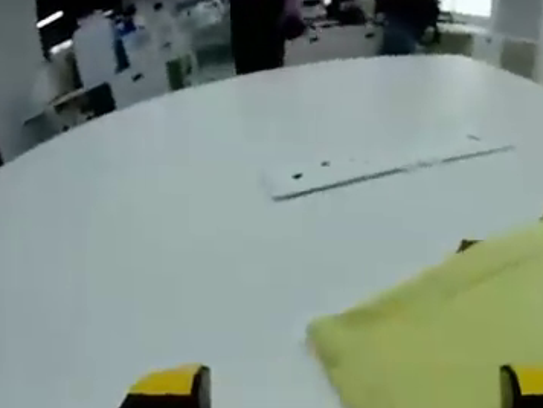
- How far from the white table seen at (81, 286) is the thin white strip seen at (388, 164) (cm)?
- approximately 31.4 centimeters
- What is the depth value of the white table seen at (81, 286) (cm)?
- approximately 24.2 centimeters
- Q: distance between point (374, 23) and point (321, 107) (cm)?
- approximately 204.1 centimeters
